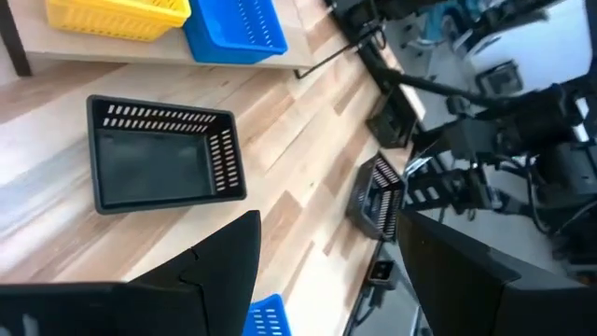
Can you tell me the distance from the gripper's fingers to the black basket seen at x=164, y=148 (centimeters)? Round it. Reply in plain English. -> Distance is 32 cm.
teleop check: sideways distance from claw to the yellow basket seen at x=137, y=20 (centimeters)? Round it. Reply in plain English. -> Probably 16 cm to the left.
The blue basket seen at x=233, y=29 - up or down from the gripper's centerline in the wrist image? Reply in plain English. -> Nudge it up.
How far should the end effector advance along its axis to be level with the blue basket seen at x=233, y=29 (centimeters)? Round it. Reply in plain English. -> 36 cm from the fingertips.
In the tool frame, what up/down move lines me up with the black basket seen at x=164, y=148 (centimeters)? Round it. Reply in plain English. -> Move the gripper 4 cm down.
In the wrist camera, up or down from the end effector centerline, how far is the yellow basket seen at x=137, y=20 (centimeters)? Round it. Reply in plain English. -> Shift 9 cm up to line up.
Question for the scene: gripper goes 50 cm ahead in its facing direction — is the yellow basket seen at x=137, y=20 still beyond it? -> no
